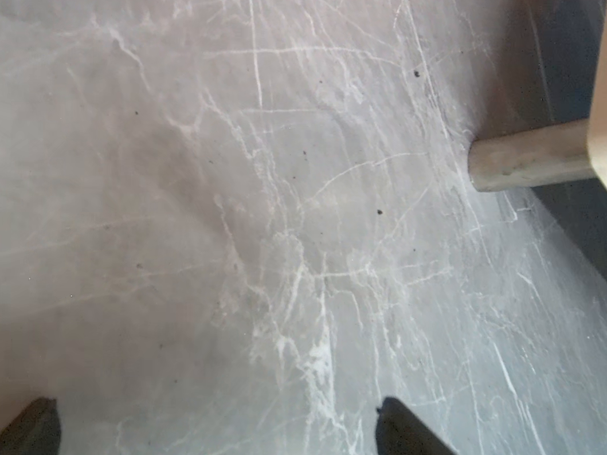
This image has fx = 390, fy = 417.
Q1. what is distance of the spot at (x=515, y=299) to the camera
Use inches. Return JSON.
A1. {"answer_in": 9.3}

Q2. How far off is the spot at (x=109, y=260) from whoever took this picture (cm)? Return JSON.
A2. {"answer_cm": 10.0}

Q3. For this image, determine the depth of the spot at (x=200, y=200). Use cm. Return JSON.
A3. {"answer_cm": 11.9}

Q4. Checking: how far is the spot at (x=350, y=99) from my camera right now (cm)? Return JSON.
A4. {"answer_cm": 16.5}

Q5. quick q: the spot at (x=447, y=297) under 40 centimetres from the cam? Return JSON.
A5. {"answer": true}

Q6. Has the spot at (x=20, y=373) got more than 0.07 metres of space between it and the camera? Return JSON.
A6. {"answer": true}

